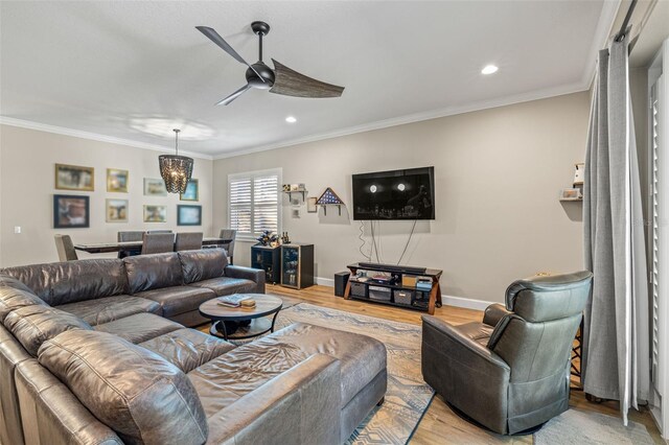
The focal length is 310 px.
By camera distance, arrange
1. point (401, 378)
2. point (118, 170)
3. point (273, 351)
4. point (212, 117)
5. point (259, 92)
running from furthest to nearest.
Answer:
point (118, 170) > point (212, 117) > point (259, 92) > point (401, 378) > point (273, 351)

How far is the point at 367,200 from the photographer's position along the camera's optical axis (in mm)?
5062

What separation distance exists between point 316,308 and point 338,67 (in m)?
3.09

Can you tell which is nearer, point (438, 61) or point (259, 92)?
point (438, 61)

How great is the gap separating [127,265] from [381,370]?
307 cm

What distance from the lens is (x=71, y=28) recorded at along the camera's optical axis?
102 inches

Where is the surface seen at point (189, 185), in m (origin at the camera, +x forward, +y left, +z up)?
(7.30, 3.43, 0.88)

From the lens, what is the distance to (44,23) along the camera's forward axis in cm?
253

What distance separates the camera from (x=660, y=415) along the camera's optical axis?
6.27 feet

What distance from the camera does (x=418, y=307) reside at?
4277 millimetres

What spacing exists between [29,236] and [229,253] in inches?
124

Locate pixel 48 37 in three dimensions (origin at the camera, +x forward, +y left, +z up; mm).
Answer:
(2711, 2519, 1635)

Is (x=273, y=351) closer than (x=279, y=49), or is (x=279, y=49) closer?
(x=273, y=351)

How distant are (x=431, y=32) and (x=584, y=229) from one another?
2.02 metres

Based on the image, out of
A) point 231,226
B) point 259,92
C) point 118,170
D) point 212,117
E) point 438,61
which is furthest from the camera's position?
point 231,226

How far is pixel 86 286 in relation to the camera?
10.2ft

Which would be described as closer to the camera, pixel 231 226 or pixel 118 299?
pixel 118 299

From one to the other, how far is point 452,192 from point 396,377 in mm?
2878

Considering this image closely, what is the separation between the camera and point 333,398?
56.7 inches

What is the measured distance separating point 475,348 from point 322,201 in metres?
4.05

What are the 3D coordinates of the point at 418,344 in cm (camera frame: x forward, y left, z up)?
(315, -86, -125)

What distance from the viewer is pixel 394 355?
2.90m

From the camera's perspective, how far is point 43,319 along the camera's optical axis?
1.41 meters
